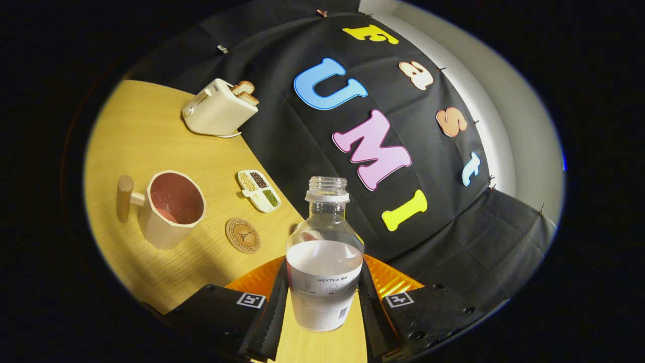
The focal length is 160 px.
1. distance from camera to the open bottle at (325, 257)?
Depth: 9.8 cm.
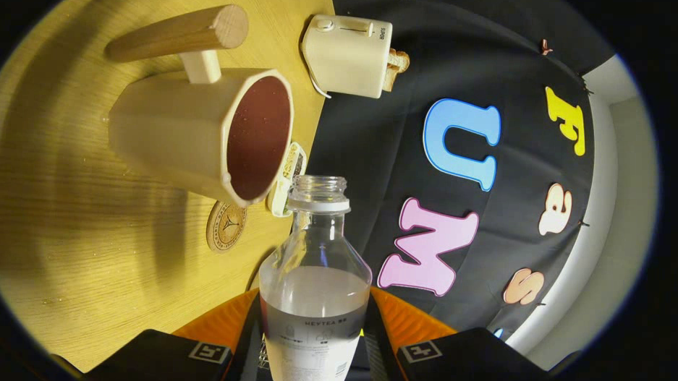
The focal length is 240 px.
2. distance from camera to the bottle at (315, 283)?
Depth: 9.9 cm.
